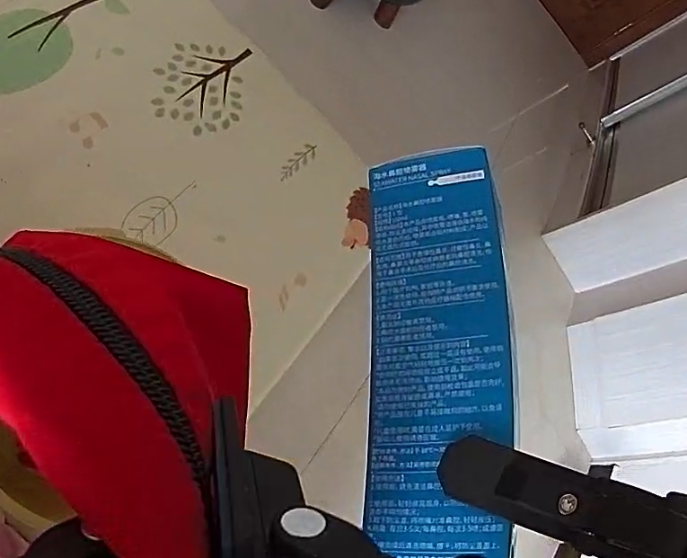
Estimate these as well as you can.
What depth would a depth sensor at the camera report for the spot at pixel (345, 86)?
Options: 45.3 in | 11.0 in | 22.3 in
45.3 in
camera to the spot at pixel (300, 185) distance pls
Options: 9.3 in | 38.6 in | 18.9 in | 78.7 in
38.6 in
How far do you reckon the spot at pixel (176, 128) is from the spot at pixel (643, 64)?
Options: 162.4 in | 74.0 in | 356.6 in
74.0 in
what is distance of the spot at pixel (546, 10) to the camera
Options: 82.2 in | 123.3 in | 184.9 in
82.2 in
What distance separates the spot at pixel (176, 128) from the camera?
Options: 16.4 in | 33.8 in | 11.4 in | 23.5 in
33.8 in
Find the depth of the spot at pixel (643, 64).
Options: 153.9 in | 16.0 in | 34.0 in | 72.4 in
72.4 in
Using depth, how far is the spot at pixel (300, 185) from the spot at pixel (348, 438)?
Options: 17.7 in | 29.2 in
17.7 in
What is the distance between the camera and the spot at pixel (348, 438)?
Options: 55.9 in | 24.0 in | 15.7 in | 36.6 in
36.6 in
